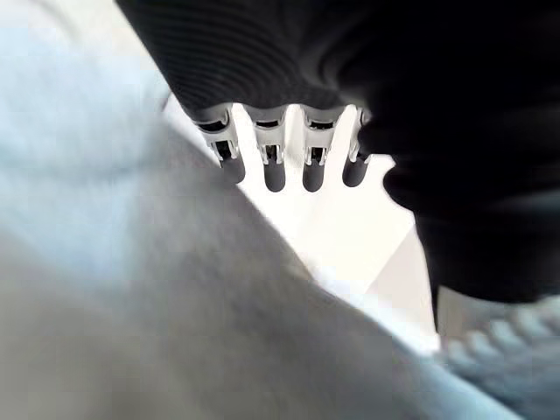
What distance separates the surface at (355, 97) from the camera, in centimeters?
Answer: 6.3 centimeters.
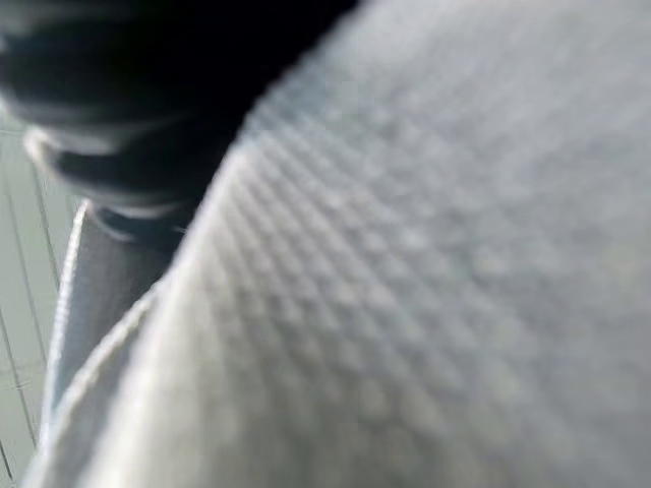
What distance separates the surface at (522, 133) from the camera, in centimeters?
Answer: 3.9 centimeters.
